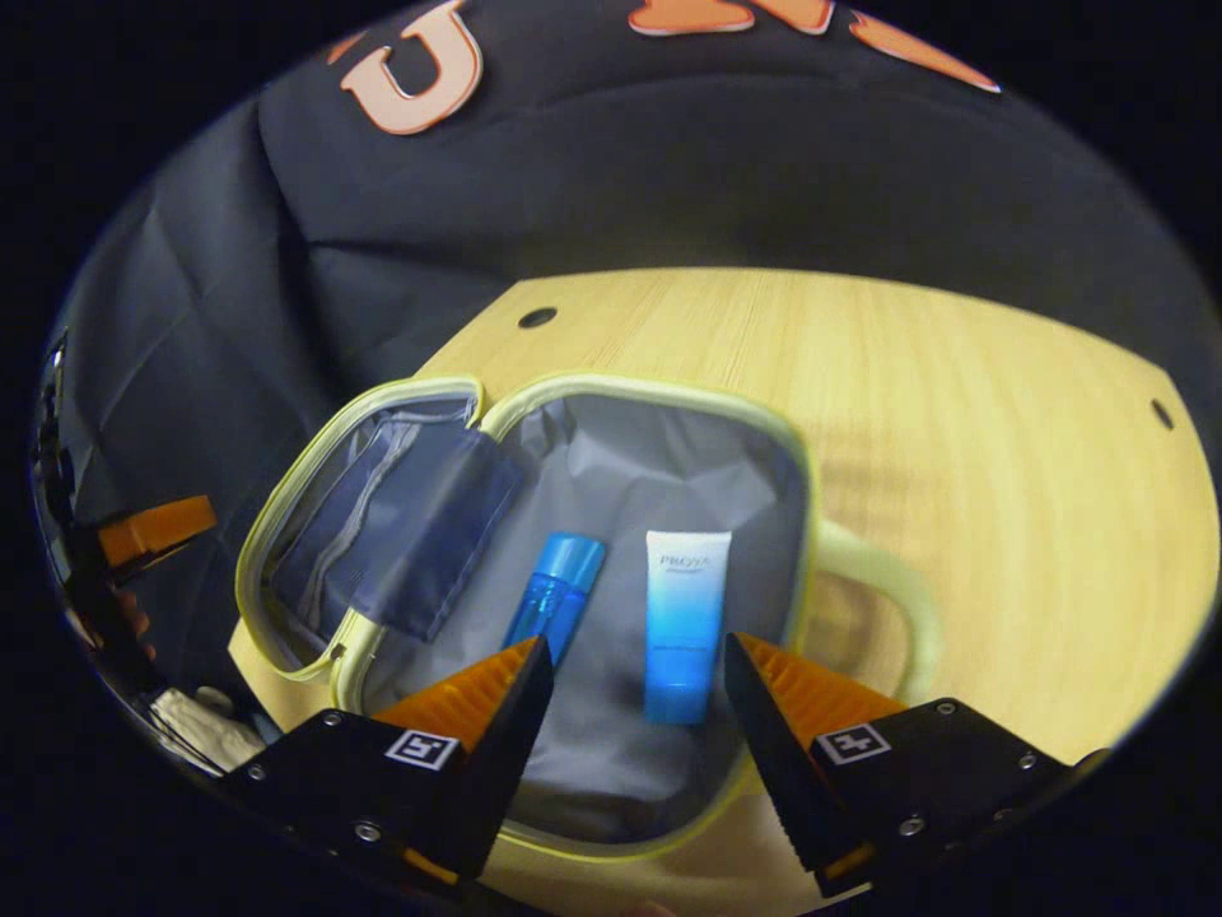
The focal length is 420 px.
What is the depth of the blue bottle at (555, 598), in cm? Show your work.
True span ≈ 3.7 cm
Opposite edges: (527, 585), (584, 611)
Span in the image = √((584 - 527)² + (611 - 585)²) = 63 px
Depth = focal length · true span / span in the image = 420 · 3.7 / 63 = 24.7 cm
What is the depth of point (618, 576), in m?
0.249
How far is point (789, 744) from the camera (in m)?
0.077
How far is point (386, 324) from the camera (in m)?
0.496
